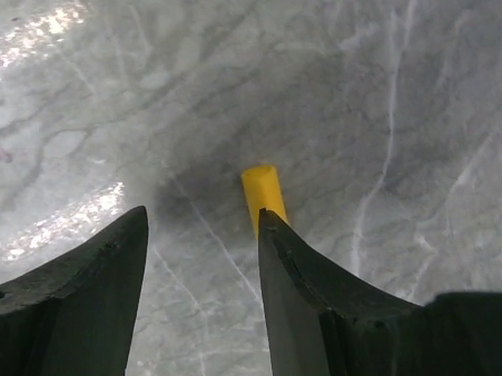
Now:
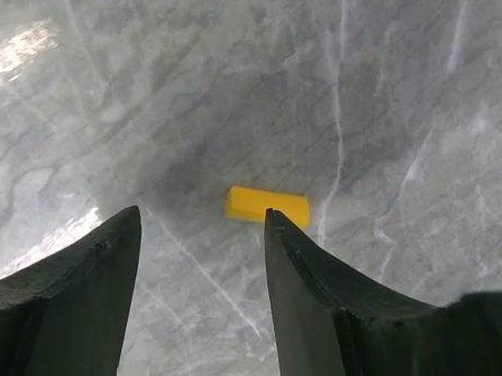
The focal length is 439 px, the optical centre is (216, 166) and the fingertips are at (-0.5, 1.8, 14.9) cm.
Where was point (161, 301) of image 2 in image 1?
[181, 283]
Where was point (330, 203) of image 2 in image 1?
[371, 200]
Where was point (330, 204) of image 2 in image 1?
[371, 201]
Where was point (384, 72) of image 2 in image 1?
[449, 66]
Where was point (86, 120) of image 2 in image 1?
[126, 84]
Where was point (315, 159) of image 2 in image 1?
[362, 152]
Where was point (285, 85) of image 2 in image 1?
[340, 68]
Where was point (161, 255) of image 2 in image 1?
[188, 235]
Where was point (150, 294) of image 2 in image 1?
[171, 274]
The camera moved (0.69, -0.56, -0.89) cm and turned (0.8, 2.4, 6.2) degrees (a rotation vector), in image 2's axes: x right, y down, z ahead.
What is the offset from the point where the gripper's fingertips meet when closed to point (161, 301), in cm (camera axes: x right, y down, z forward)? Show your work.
Match in image 1: (181, 283)
Lens distortion: small
Without the rotation = (181, 283) rotated by (-0.8, -2.4, -6.2) degrees = (176, 294)
Parallax in x = 176 - 161 = 15 px
Pixels from centre = 176 - 216 = -40 px
Depth = (focal length * move right - pixels from centre * move ahead) / parallax = (439 * 0.69 - (-40) * (-0.89)) / 15 = (302.91 - 35.6) / 15 = 267.31 / 15 = 17.8 cm
Right of the camera = (x - centre x) * depth / focal length = (161 - 216) * 17.8 / 439 = -2.2 cm
Down from the camera = (y - centre y) * depth / focal length = (301 - 166) * 17.8 / 439 = 5.5 cm
From the fingertips = (right, down, depth) - fingertips = (-2.2, 5.5, 17.8) - (-0.5, 1.8, 14.9) = (-1.7, 3.7, 2.9) cm
Would closing now pinch that exact spot? no
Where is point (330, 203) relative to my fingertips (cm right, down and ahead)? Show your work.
Match in image 1: (371, 200)
Lens distortion: small
Without the rotation = (371, 200) rotated by (-0.8, -2.4, -6.2) degrees = (354, 190)
Parallax in x = 354 - 330 = 24 px
Pixels from centre = 354 - 216 = 138 px
Depth = (focal length * move right - pixels from centre * move ahead) / parallax = (439 * 0.69 - 138 * (-0.89)) / 24 = (302.91 - (-122.82)) / 24 = 425.73 / 24 = 17.7 cm
Right of the camera = (x - centre x) * depth / focal length = (330 - 216) * 17.7 / 439 = 4.6 cm
Down from the camera = (y - centre y) * depth / focal length = (203 - 166) * 17.7 / 439 = 1.5 cm
From the fingertips = (right, down, depth) - fingertips = (4.6, 1.5, 17.7) - (-0.5, 1.8, 14.9) = (5.1, -0.3, 2.8) cm
Would closing now pinch that exact spot? no
